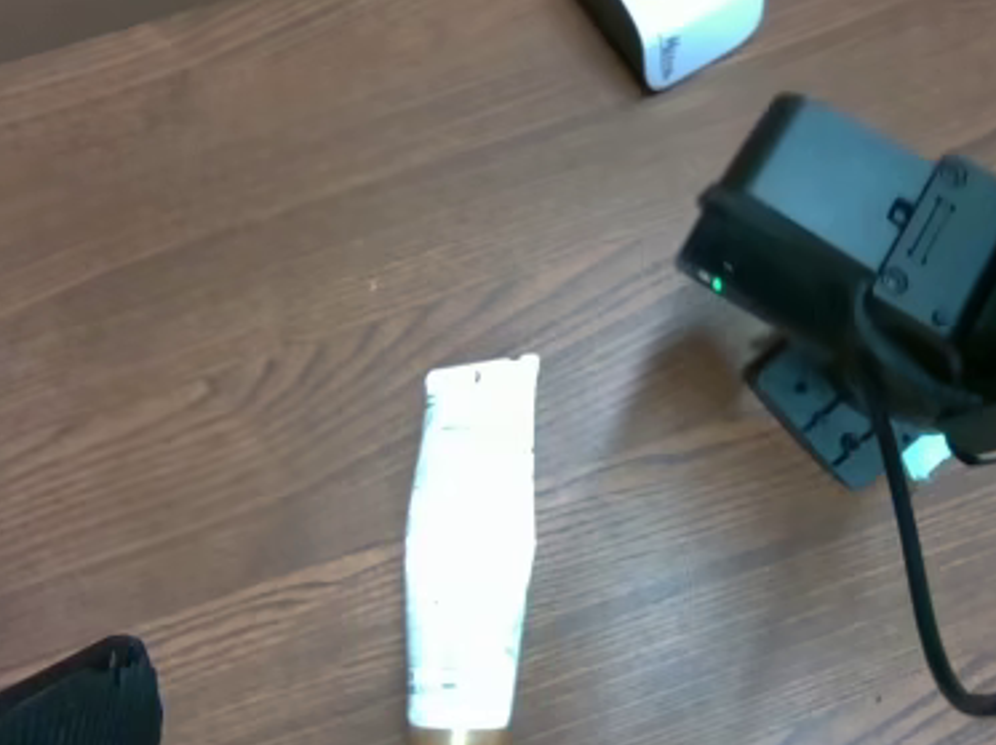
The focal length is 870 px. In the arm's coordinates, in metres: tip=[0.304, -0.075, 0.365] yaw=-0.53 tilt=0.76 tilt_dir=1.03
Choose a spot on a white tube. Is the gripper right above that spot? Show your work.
White tube: at (471, 503)
Where the gripper would land: (586, 662)
Error right in the picture: about -0.061 m
Error up in the picture: about 0.078 m
Picture right, in the arm's axes = (cos(yaw), sin(yaw)) = (cos(-0.53), sin(-0.53)) = (0.863, -0.506)
Picture up, in the arm's axes = (-sin(yaw), cos(yaw)) = (0.506, 0.863)
Move = error right * picture right + error up * picture up = -0.061 * (0.863, -0.506) + 0.078 * (0.506, 0.863) = (-0.013, 0.098) m
Target = tip + move = (0.304, -0.075) + (-0.013, 0.098) = (0.291, 0.023) m
Distance to move = sqrt((-0.013)^2 + 0.098^2) = 0.099 m
Lined up (within 0.02 m)? 0.099 >= 0.02, so no
